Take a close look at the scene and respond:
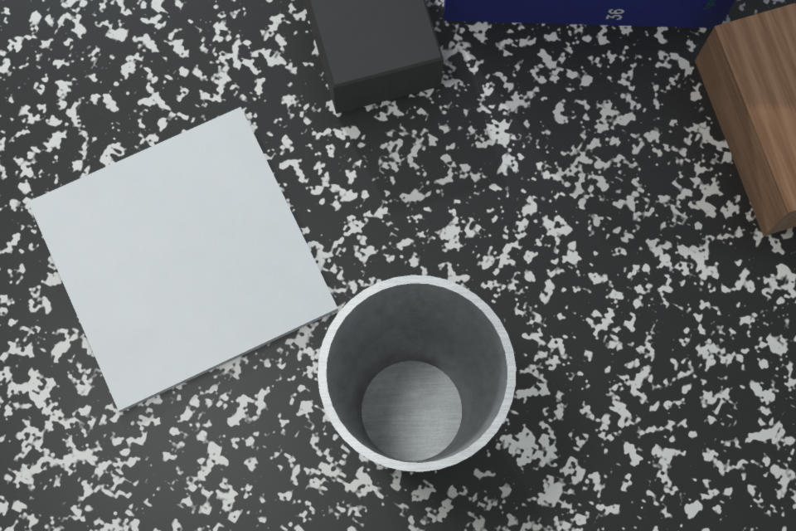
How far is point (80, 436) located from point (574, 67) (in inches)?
10.80

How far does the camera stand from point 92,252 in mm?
573

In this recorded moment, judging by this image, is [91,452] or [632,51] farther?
[632,51]

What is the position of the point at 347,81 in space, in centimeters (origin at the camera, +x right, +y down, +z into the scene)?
(-2.2, -7.9, 56.3)

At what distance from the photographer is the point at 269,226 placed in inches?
22.70

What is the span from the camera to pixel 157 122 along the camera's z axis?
0.593 metres

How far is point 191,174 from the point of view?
0.582 metres

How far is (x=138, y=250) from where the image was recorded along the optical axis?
1.881 feet

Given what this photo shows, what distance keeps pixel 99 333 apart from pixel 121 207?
5.7cm

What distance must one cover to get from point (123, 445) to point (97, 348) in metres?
0.043

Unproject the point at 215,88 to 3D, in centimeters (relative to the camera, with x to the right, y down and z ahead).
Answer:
(-8.3, -8.1, 59.7)

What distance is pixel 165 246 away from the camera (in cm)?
57.4

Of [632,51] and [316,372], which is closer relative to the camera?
[316,372]

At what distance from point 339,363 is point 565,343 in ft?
0.413

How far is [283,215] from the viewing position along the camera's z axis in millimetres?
578

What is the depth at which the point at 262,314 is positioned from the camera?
0.567 metres
